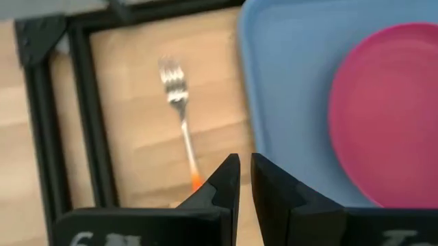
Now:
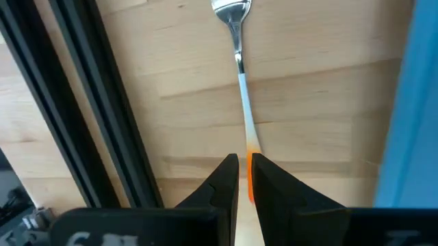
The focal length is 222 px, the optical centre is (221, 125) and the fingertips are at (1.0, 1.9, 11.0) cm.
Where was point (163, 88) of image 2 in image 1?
[135, 144]
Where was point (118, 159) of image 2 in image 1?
[99, 194]
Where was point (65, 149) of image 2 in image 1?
[47, 185]
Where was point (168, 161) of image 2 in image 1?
[135, 198]
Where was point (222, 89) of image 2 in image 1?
[173, 141]
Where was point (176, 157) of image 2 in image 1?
[142, 192]
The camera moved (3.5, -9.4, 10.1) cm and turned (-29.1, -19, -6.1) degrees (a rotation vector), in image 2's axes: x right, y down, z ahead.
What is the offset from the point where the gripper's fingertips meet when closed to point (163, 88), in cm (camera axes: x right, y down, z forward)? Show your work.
Match in image 1: (135, 144)
Lens distortion: small
Corrected for the turn = (135, 144) rotated by (29.1, 19, 6.1) degrees = (214, 21)
Disparity in y = 21 - 88 = -67 px
Pixels from centre = 21 - 125 = -104 px
Depth = (focal length * move down - pixels from centre * move ahead) / disparity = (222 * (-9.4) - (-104) * 10.1) / (-67) = (-2086.8 - (-1050.4)) / (-67) = -1036.4 / (-67) = 15.5 cm
Right of the camera = (x - centre x) * depth / focal length = (163 - 221) * 15.5 / 222 = -4.0 cm
Down from the camera = (y - centre y) * depth / focal length = (88 - 125) * 15.5 / 222 = -2.6 cm
From the fingertips = (right, down, depth) - fingertips = (-4.0, -2.6, 15.5) - (1.0, 1.9, 11.0) = (-5.0, -4.5, 4.5) cm
Is that point where the fingertips would close? no
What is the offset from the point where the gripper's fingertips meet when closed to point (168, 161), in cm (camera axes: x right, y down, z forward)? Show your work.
Match in image 1: (135, 198)
Lens distortion: small
Corrected for the turn = (135, 198) rotated by (29.1, 19, 6.1) degrees = (214, 76)
Disparity in y = 76 - 161 = -85 px
Pixels from centre = 76 - 125 = -49 px
Depth = (focal length * move down - pixels from centre * move ahead) / disparity = (222 * (-9.4) - (-49) * 10.1) / (-85) = (-2086.8 - (-494.9)) / (-85) = -1591.9 / (-85) = 18.7 cm
Right of the camera = (x - centre x) * depth / focal length = (168 - 221) * 18.7 / 222 = -4.5 cm
Down from the camera = (y - centre y) * depth / focal length = (161 - 125) * 18.7 / 222 = 3.0 cm
From the fingertips = (right, down, depth) - fingertips = (-4.5, 3.0, 18.7) - (1.0, 1.9, 11.0) = (-5.5, 1.1, 7.7) cm
Is that point where the fingertips would close? no
